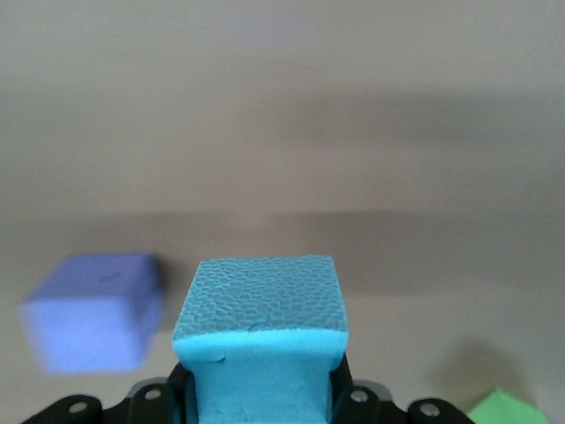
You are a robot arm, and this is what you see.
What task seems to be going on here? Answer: The gripper seems to be picking up or moving coloured blocks on a plain surface.
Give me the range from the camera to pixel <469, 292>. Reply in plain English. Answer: Looks like 32 cm.
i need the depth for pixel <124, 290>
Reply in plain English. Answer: It's 25 cm away.
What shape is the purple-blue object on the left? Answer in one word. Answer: Cube
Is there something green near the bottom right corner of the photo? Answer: Yes, part of a green object shows there.
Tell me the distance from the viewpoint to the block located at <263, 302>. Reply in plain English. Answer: Looks like 14 cm.
